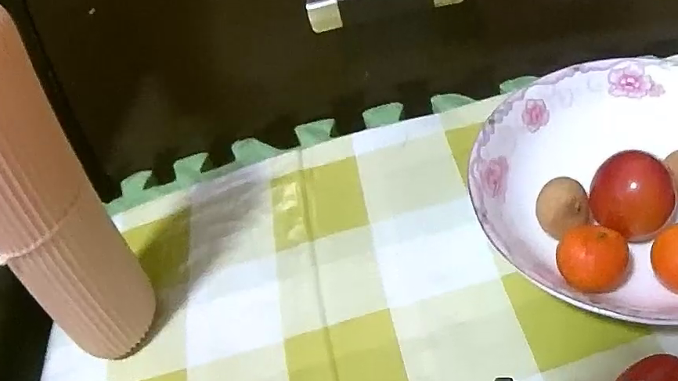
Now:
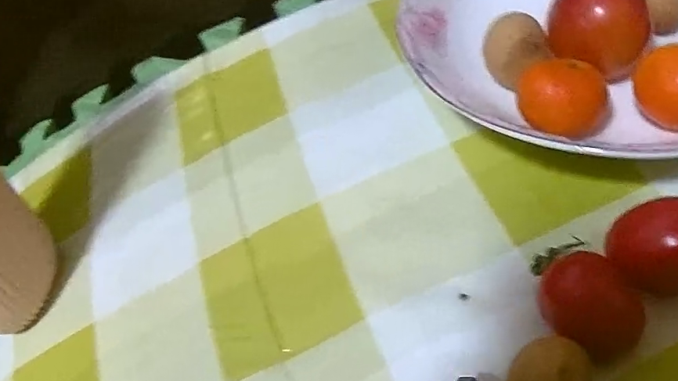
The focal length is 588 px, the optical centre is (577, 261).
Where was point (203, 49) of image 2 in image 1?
[298, 143]
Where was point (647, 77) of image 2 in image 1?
[661, 250]
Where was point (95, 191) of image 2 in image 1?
[194, 254]
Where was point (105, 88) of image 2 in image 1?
[205, 157]
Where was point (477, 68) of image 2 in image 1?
[529, 218]
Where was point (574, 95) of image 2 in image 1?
[600, 261]
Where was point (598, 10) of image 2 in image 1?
[631, 184]
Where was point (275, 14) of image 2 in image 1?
[363, 124]
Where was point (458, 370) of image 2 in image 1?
out of view
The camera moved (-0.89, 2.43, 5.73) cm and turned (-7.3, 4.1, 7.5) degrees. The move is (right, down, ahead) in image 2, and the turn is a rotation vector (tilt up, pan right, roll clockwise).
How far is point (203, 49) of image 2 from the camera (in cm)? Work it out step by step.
Same point in image 1: (298, 143)
Lens distortion: too large to triangulate
Depth ≈ 26.2 cm
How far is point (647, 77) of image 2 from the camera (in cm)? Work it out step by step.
Same point in image 1: (661, 250)
Lens distortion: too large to triangulate
Depth ≈ 20.1 cm
